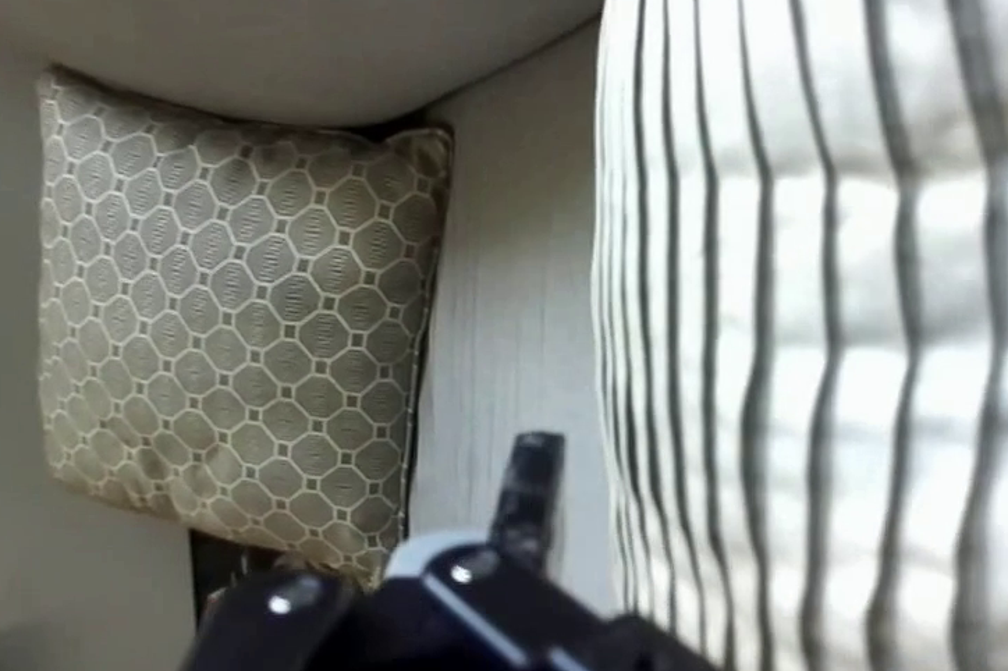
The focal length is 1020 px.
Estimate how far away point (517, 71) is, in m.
0.770
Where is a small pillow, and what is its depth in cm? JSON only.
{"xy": [238, 231], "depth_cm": 88.2}
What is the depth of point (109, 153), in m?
0.880
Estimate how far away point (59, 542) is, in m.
1.456
